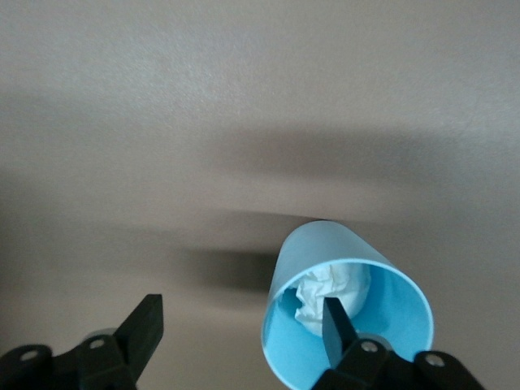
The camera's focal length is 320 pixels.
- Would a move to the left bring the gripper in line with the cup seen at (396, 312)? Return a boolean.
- False
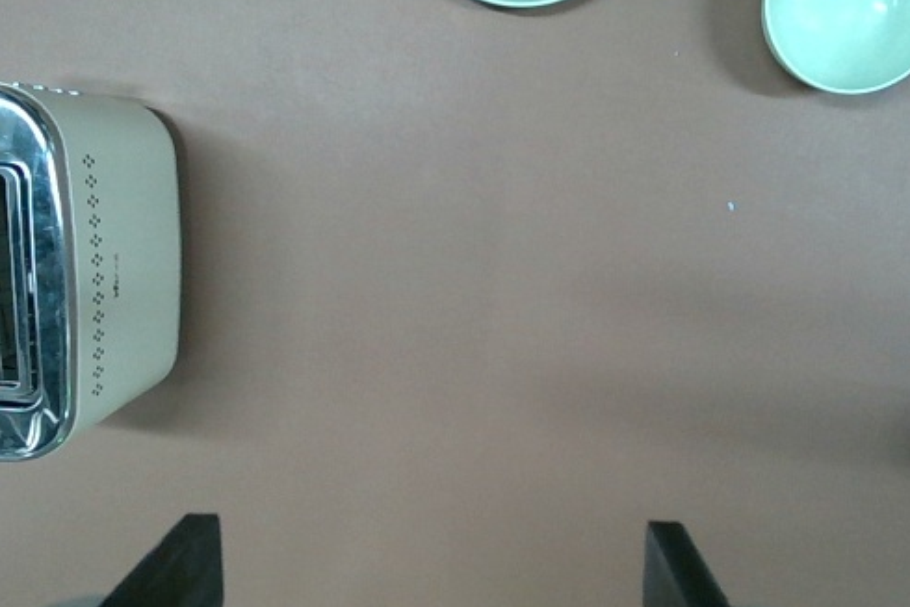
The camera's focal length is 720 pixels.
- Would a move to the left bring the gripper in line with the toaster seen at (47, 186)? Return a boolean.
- True
